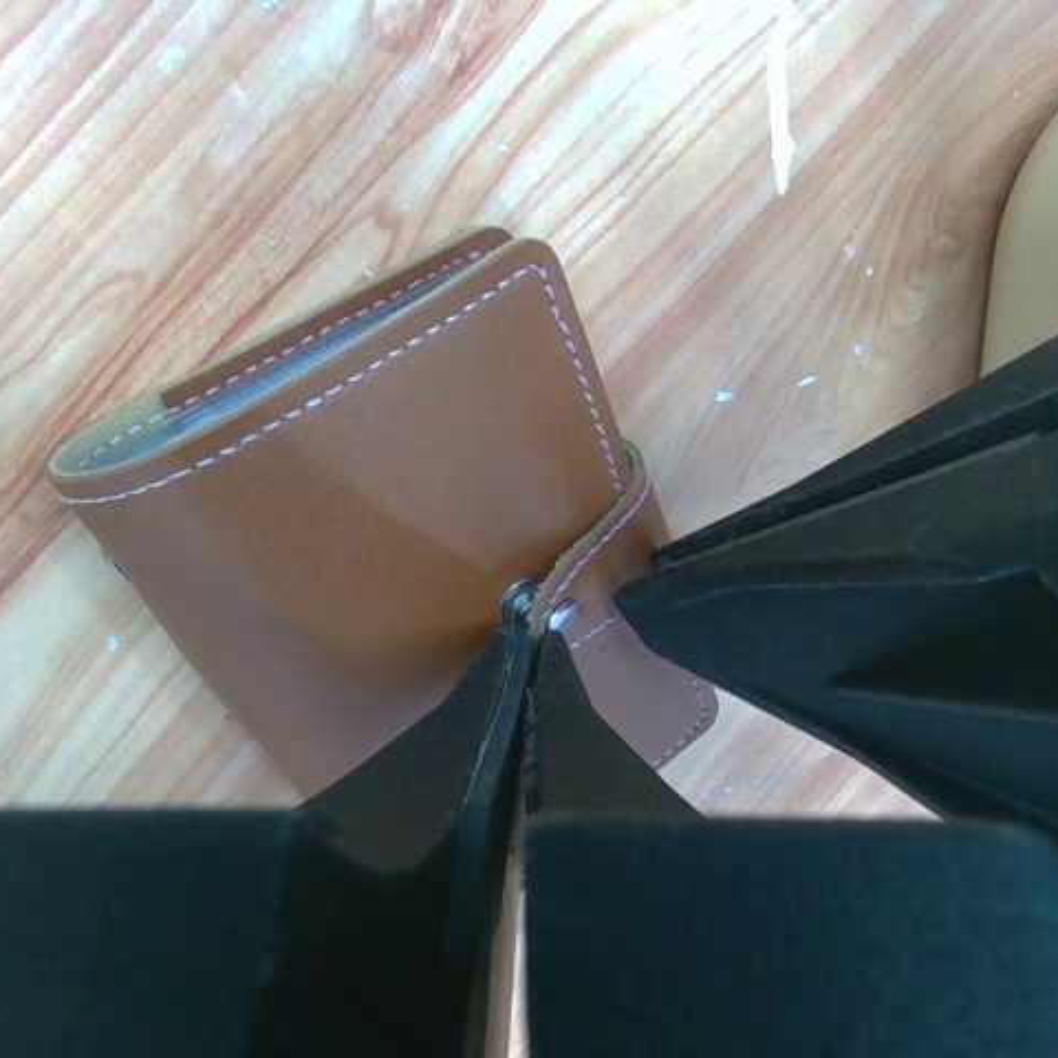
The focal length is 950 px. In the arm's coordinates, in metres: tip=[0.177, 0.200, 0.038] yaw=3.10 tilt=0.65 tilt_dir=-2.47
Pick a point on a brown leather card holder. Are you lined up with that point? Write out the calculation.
Brown leather card holder: at (389, 468)
Where the gripper would land if lowered vertically: (454, 572)
Error right in the picture: about -0.018 m
Error up in the picture: about 0.032 m
Picture right, in the arm's axes = (cos(yaw), sin(yaw)) = (cos(3.10), sin(3.10)) = (-0.999, 0.042)
Picture up, in the arm's axes = (-sin(yaw), cos(yaw)) = (-0.042, -0.999)
Move = error right * picture right + error up * picture up = -0.018 * (-0.999, 0.042) + 0.032 * (-0.042, -0.999) = (0.017, -0.033) m
Goal = tip + move = (0.177, 0.200) + (0.017, -0.033) = (0.194, 0.167) m
Length of the move = sqrt(0.017^2 + (-0.033)^2) = 0.037 m
Lined up (within 0.02 m)? 0.037 >= 0.02, so no
